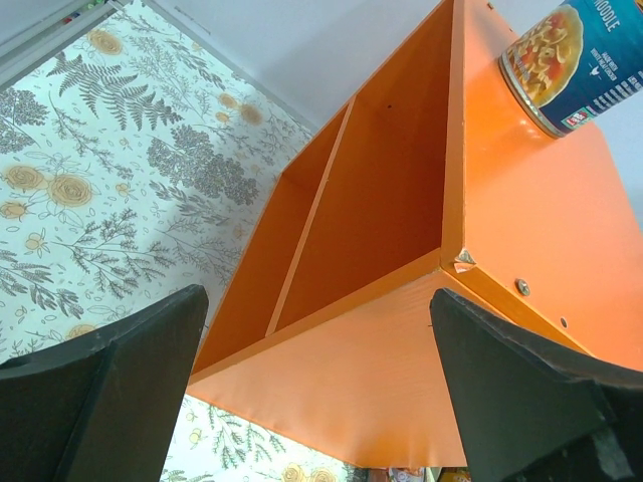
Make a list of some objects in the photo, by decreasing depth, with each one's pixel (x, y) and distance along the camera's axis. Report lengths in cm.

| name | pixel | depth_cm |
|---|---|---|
| orange wooden shelf | [431, 177] | 49.4 |
| blue soup can | [585, 58] | 25.2 |

